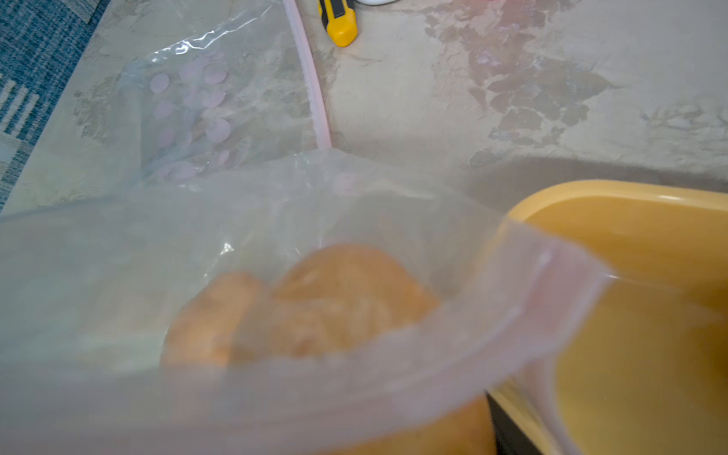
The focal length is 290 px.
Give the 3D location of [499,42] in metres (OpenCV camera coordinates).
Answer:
(0.121, -0.154, 0.263)

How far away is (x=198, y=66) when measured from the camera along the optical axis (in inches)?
13.99

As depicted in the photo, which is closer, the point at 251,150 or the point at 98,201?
the point at 251,150

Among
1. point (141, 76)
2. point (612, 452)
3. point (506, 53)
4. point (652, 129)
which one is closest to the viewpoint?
point (612, 452)

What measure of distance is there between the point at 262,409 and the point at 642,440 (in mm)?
206

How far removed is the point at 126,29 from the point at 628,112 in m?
0.612

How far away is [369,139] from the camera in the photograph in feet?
0.871

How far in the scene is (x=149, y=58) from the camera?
1.264 feet

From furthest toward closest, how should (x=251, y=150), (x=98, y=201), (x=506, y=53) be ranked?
(x=98, y=201), (x=251, y=150), (x=506, y=53)

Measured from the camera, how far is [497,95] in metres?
0.247

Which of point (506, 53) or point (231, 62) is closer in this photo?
point (506, 53)

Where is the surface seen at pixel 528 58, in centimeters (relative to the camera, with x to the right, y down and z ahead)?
(14.1, -13.5, 25.1)

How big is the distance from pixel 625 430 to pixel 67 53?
0.781 meters

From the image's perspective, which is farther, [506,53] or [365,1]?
[365,1]

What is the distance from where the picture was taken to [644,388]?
0.166 m

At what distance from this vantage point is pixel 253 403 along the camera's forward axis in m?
0.080

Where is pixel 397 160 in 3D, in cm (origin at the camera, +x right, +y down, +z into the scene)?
(2.9, -5.4, 25.2)

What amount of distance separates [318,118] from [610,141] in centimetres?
23.8

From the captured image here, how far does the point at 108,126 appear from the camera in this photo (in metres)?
0.364

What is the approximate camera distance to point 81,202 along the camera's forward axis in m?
0.329

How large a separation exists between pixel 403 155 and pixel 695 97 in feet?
0.684

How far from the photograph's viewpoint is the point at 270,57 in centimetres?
32.9

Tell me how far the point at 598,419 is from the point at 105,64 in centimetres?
64.3
